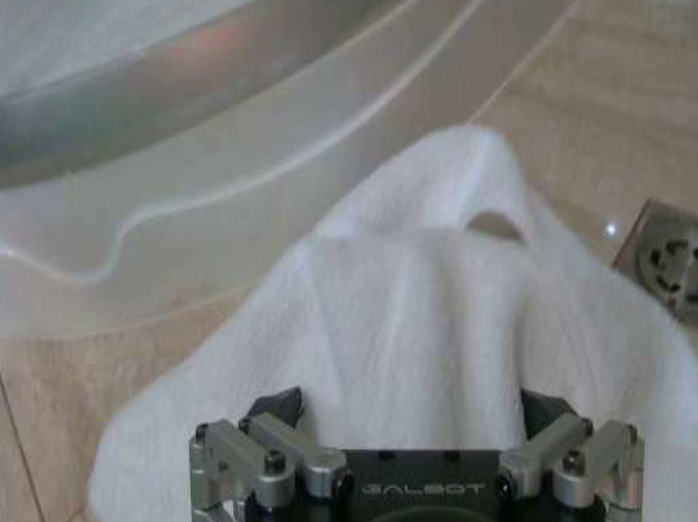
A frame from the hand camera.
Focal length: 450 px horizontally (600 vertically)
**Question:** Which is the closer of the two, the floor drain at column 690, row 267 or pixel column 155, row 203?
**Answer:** The floor drain at column 690, row 267 is closer.

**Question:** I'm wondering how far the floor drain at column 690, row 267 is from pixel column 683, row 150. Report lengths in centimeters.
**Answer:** ~14 cm

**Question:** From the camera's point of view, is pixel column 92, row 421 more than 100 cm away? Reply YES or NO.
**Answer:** NO

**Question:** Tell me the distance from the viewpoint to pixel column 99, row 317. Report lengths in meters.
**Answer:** Roughly 0.55 m from the viewpoint.

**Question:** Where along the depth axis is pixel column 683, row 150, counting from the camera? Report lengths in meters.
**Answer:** About 0.46 m from the camera.

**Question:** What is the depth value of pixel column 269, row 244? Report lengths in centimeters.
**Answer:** Its depth is about 52 cm.

